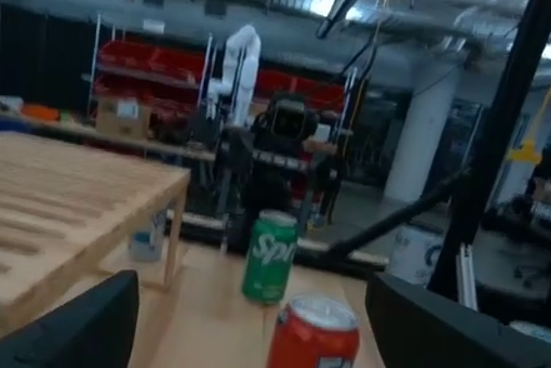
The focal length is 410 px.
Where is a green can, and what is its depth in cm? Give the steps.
Position in the image: (271, 247)
Endpoints: (262, 301), (279, 211)
Apparent size = sqrt((279 - 262)^2 + (301 - 211)^2) = 92 px
Physical size ≈ 12.9 cm
Depth = focal length * physical size / apparent size = 410 * 12.9 / 92 = 57.5 cm
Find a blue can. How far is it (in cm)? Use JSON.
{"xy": [146, 239], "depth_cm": 64.4}
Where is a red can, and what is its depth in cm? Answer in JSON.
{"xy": [316, 333], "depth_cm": 28.7}
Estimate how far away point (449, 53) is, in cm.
447.6
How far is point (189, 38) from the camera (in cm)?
413.8
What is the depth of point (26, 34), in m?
4.03
